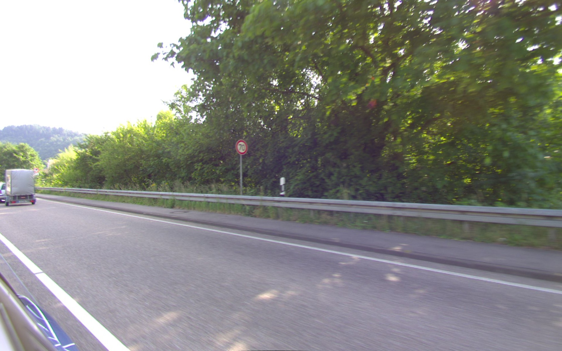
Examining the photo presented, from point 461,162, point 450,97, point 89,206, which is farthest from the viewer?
point 89,206

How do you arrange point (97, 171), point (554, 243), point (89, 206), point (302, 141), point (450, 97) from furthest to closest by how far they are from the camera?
point (97, 171), point (89, 206), point (302, 141), point (450, 97), point (554, 243)

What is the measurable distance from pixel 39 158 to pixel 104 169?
67.1m

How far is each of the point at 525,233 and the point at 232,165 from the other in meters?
12.9

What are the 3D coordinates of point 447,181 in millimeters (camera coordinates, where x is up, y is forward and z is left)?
(-185, 7904, -4639)

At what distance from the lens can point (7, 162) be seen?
223 feet

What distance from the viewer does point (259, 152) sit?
12582 millimetres

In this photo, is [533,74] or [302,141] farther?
[302,141]

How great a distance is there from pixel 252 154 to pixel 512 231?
9644 mm

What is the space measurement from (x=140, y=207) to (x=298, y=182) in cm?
874

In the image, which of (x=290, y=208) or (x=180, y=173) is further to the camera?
(x=180, y=173)

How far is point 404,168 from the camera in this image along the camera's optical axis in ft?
30.5

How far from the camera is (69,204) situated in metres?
19.4

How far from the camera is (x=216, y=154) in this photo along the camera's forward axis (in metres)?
14.9

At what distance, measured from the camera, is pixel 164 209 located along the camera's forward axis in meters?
13.8

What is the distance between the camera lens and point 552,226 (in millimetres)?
5550

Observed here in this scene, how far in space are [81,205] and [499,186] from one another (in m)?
20.8

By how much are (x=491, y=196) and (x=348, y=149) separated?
13.2 ft

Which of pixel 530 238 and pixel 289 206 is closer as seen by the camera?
pixel 530 238

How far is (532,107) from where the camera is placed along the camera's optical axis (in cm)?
801

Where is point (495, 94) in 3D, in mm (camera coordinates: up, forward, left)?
(1993, 7467, -5610)

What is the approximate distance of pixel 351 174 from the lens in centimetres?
910

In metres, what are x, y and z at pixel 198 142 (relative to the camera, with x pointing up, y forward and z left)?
(1.57, 14.98, 4.02)
